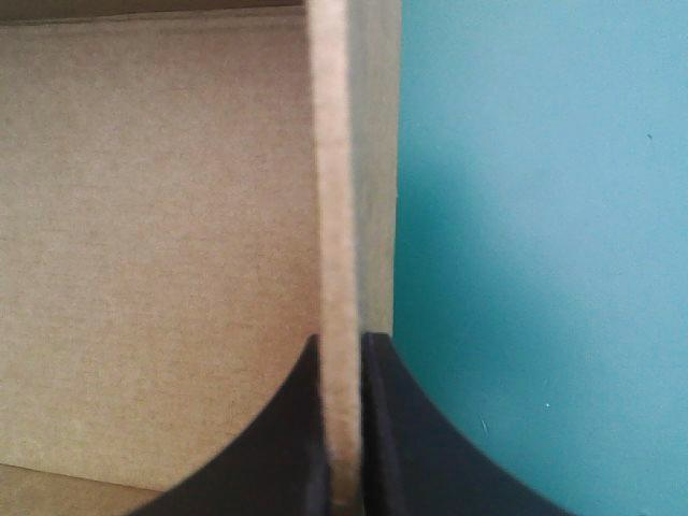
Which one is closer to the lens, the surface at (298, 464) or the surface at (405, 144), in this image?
the surface at (298, 464)

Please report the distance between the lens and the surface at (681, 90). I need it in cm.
25.1 centimeters

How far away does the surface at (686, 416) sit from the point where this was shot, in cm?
23.9 centimeters

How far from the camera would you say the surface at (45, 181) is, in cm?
19.6 centimeters

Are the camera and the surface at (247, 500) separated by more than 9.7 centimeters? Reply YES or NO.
NO

